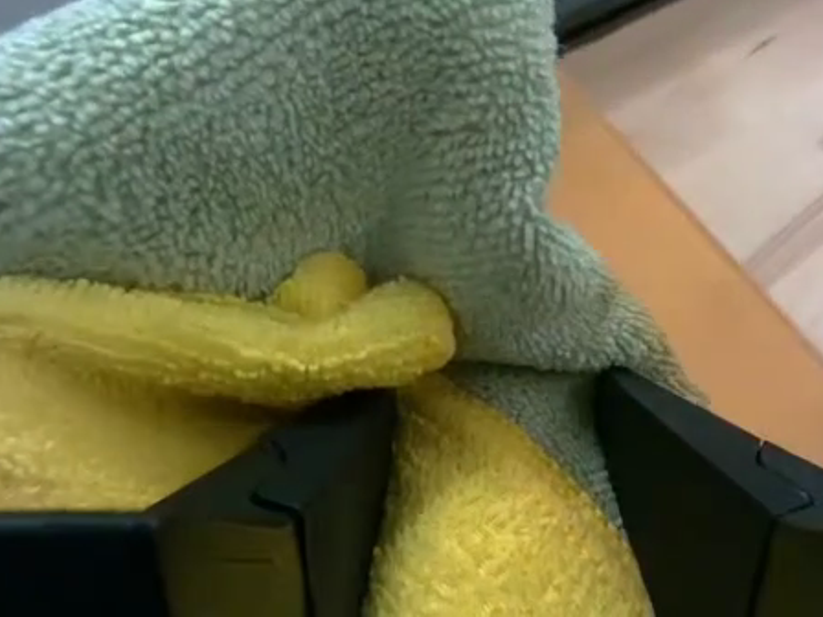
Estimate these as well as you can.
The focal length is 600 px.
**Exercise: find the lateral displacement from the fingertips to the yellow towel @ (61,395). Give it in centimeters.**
Left: 6.3 cm

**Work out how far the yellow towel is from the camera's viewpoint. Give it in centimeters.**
8.0 cm

